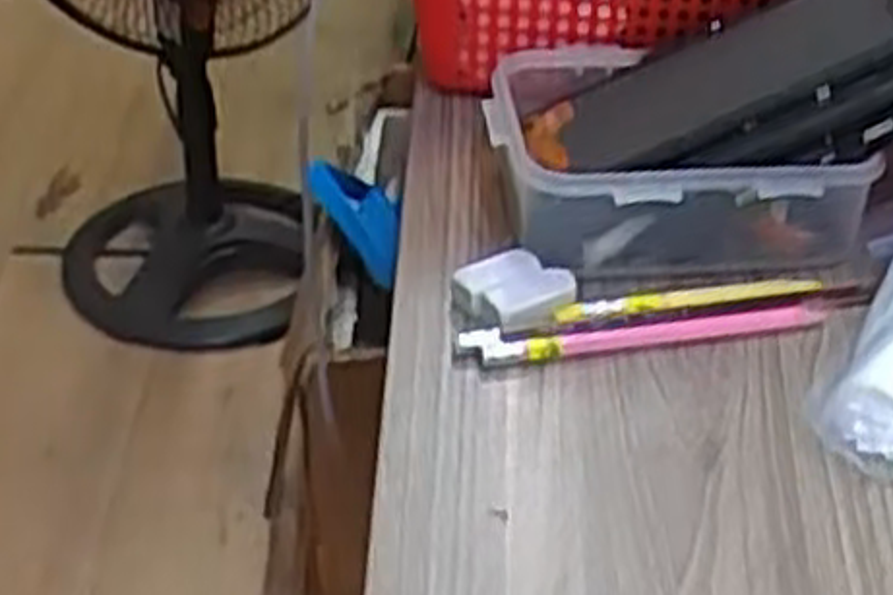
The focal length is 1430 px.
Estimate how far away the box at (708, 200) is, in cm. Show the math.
Endpoints: (501, 156), (885, 159)
Physical span ≈ 14.8 cm
Span in the image = √((885 − 501)² + (159 − 156)²) = 384 px
Distance from the camera = focal length × physical span / span in the image = 1430 × 14.8 / 384 = 55.1 cm
